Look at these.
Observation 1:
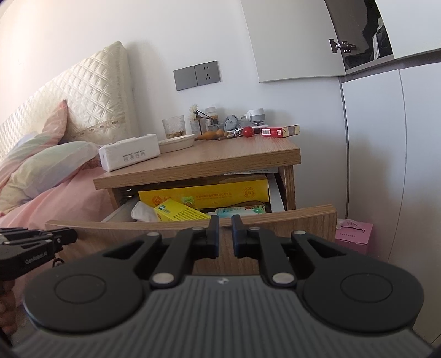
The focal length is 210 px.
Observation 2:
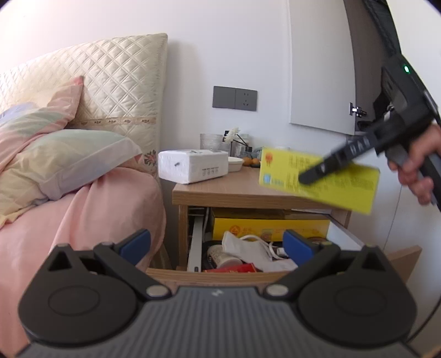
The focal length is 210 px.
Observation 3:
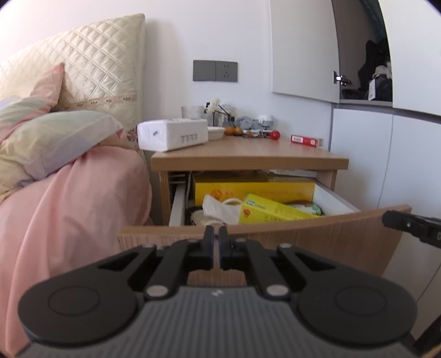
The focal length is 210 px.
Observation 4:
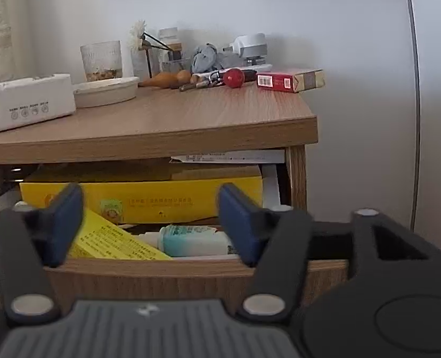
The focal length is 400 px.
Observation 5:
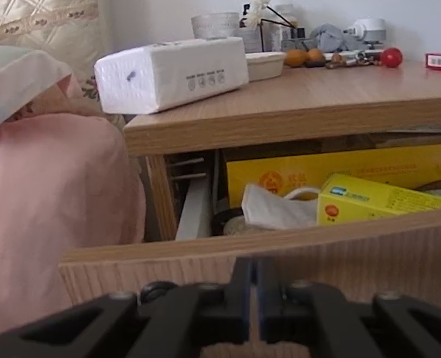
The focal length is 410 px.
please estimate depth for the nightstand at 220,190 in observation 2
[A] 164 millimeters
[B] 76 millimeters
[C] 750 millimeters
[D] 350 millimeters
[D]
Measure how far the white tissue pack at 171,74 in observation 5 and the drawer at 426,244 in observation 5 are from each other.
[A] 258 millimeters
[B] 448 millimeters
[A]
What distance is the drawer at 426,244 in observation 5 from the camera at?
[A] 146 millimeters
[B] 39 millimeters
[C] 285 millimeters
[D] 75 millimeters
[A]
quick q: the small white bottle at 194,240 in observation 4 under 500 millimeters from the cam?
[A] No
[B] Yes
[B]
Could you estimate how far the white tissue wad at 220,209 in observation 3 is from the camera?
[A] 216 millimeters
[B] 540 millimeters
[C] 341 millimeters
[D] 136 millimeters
[C]
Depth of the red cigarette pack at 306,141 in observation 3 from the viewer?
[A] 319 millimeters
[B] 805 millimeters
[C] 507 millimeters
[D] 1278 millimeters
[C]
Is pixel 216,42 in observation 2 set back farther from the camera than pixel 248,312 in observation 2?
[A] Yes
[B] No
[A]
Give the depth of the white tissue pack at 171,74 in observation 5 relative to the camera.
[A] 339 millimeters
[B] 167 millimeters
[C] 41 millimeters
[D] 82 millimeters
[A]
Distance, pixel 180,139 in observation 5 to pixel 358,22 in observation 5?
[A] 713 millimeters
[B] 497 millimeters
[B]
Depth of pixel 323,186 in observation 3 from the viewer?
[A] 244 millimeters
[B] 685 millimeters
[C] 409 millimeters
[C]
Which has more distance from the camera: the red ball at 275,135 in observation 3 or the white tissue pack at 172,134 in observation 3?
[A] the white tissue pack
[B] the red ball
[B]
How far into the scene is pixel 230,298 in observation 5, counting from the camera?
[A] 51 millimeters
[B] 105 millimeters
[B]
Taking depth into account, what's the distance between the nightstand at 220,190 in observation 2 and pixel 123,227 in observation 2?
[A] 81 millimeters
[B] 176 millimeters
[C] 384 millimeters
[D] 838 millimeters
[B]
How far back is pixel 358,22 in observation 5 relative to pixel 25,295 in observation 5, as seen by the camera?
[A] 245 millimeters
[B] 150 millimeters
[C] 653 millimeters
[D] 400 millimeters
[D]
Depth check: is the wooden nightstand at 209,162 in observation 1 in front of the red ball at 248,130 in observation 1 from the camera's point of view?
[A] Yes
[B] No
[A]
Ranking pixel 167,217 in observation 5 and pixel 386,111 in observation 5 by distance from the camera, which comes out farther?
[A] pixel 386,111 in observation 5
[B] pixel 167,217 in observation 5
[B]
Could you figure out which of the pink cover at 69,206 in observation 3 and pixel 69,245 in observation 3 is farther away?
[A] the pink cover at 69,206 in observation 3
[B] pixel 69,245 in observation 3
[A]
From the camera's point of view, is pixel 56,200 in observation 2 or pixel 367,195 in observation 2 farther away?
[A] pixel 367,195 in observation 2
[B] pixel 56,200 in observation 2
[B]
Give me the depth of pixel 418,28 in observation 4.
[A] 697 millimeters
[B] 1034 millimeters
[A]
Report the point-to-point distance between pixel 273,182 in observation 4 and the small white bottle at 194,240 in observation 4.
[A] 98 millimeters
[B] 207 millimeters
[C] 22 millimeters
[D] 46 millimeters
[A]
